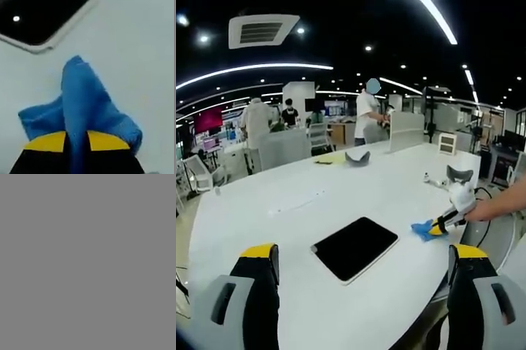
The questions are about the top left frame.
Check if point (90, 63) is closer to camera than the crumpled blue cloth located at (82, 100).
No.
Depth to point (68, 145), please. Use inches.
4.1 in.
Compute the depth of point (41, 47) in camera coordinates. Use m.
0.184 m.
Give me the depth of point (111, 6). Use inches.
9.8 in.
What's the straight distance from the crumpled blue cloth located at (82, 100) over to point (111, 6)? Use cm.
18.6 cm.
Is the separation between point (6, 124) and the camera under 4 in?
No.
